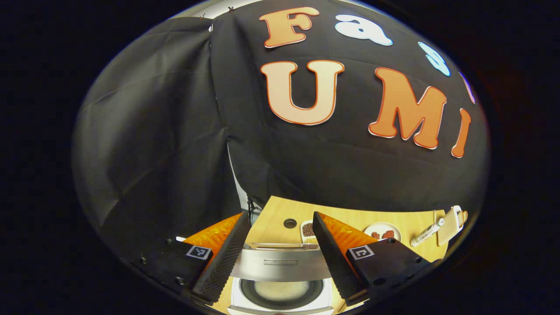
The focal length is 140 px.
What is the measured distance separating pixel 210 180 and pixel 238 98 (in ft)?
1.752

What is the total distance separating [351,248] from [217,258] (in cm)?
8.8

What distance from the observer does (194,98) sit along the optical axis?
531 mm

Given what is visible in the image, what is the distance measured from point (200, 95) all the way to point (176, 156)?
360 millimetres

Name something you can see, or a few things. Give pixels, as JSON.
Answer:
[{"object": "rice cooker", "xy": [280, 294]}]

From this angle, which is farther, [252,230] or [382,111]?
[252,230]

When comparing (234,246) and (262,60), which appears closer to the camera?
(234,246)

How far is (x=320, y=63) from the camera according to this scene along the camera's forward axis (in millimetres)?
391

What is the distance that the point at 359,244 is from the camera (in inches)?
2.86

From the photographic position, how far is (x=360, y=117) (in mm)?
441

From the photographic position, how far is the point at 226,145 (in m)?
0.813

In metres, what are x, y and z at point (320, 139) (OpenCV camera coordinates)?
(0.177, -0.099, 0.575)

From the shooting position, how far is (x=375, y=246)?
2.32 inches

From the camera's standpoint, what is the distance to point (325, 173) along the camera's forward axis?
64.8 centimetres

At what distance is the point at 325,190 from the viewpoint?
702 mm

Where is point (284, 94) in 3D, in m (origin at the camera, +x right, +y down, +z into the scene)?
(0.024, -0.316, 0.536)

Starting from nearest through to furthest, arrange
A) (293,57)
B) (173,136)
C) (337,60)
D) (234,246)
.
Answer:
(234,246) < (337,60) < (293,57) < (173,136)

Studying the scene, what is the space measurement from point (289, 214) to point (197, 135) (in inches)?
24.37
